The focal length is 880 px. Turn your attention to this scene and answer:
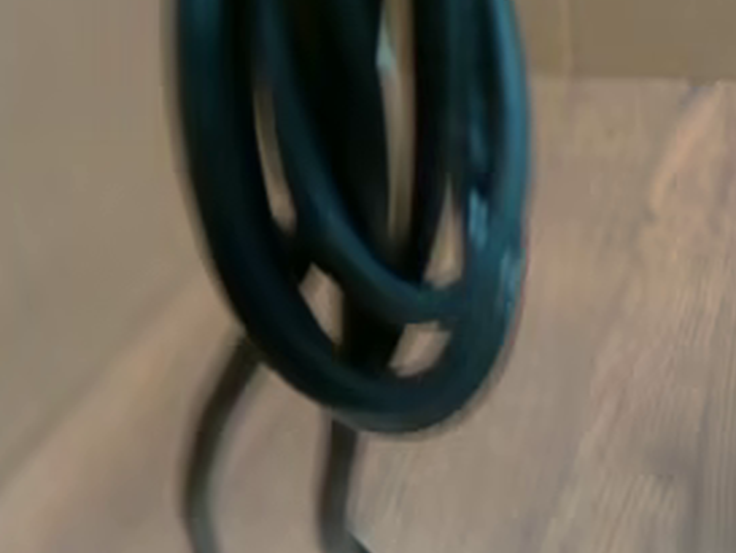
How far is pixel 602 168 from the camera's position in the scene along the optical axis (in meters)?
0.813

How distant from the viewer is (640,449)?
542mm

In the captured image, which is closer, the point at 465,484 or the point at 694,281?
the point at 465,484

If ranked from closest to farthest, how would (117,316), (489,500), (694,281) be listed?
(489,500) < (694,281) < (117,316)

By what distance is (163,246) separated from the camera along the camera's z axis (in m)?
0.752

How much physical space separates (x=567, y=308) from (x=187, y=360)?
297 mm

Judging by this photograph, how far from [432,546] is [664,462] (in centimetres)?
15.4

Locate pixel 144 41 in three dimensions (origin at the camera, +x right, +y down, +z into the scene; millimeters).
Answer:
(-174, -184, 708)

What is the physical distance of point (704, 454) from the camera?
0.531 meters

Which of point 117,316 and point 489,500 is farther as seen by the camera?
point 117,316

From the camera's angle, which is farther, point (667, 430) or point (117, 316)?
point (117, 316)

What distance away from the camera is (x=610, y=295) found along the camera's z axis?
66.8 cm

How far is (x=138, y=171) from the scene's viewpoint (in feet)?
2.348

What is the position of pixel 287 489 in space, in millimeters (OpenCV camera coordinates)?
(-52, 139, 568)

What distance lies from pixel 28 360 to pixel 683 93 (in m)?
0.678

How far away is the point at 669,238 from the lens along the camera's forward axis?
0.712 m

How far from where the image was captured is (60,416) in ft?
2.160

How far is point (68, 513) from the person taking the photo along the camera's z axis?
58.2 centimetres

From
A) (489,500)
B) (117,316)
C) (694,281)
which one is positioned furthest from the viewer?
(117,316)

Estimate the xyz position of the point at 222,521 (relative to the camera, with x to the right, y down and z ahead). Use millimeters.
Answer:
(-91, 156, 555)

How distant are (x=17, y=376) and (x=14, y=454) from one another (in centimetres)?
5.6

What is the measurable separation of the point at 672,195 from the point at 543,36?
0.285 metres

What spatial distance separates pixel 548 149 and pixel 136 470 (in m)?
0.492
